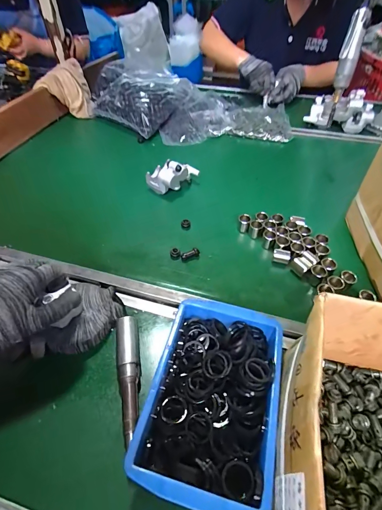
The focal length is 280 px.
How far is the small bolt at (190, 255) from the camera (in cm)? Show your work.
Edges: (181, 259), (199, 251)
True size ≈ 3.6 cm
Apparent size = √((199 - 181)² + (259 - 251)²) = 20 px
Depth = focal length × true size / apparent size = 280 × 3.6 / 20 = 50.4 cm
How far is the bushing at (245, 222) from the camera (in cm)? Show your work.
Edges: (244, 213), (244, 233)
True size ≈ 3.8 cm
Apparent size = 233 - 213 = 20 px
Depth = focal length × true size / apparent size = 280 × 3.8 / 20 = 53.2 cm
